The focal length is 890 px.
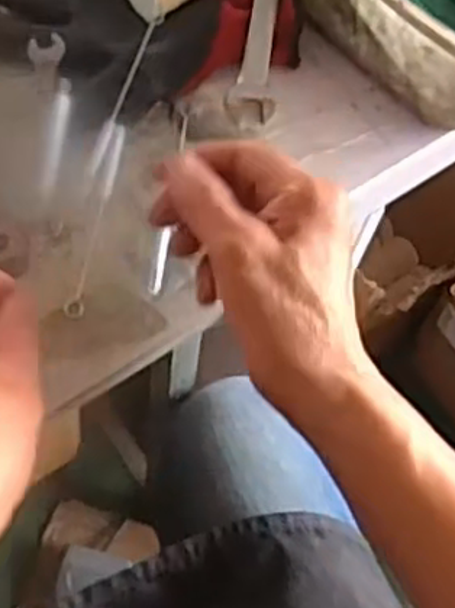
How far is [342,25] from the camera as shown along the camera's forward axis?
1.735ft

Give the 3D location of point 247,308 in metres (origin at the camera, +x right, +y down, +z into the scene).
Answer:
(0.008, 0.001, 0.385)

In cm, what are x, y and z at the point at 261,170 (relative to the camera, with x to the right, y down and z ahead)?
(1.6, -6.3, 41.5)

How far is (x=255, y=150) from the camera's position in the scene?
0.417 metres

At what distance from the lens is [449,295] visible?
43.51 inches

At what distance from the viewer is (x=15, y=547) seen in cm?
110.3

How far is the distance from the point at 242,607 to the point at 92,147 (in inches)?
11.74

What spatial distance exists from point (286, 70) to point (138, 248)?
0.479 feet

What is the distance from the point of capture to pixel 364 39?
522 mm

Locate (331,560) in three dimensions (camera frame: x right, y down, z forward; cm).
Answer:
(6.5, 16.2, 58.8)

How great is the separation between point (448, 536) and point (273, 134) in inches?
9.86

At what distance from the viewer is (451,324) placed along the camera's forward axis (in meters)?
1.111

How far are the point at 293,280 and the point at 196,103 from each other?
0.188 m

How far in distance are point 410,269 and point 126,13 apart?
83.2 centimetres

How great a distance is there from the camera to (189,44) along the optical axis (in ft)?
1.742

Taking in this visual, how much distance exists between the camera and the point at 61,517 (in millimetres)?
1136

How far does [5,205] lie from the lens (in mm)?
502

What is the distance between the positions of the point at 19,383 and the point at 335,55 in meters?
0.291
